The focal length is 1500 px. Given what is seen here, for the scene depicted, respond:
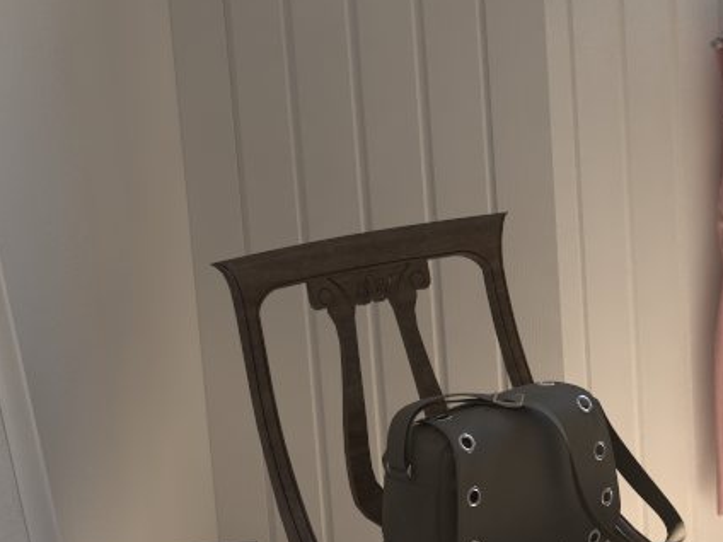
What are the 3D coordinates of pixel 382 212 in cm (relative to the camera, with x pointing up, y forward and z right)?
(9, 241, 3)

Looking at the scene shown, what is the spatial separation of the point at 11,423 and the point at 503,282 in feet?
2.69

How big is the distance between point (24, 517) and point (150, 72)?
911 millimetres

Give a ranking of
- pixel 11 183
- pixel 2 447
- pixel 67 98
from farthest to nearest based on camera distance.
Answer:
pixel 67 98
pixel 11 183
pixel 2 447

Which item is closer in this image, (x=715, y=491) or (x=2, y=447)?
(x=2, y=447)

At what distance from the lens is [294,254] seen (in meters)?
2.05

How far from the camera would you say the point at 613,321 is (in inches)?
95.8

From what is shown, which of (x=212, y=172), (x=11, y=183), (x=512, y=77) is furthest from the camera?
(x=212, y=172)

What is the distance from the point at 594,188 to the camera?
238 centimetres

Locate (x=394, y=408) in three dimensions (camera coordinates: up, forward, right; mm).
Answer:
(-224, 2475, 54)

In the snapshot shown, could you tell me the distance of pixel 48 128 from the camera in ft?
6.57

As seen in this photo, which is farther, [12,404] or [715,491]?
[715,491]

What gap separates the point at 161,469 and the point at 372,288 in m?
0.50

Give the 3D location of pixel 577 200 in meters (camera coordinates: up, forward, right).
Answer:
(0.11, 2.37, 0.34)

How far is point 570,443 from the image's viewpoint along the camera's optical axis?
1912 millimetres

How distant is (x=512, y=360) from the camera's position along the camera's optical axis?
2182mm

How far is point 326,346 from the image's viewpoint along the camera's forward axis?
2482 mm

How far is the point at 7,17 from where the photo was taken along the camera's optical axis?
1.90m

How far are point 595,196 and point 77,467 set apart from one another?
35.8 inches

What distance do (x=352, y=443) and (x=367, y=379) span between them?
16.2 inches

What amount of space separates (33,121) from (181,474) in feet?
2.38

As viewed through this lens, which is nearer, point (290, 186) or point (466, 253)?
point (466, 253)

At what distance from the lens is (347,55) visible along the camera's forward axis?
7.79 feet
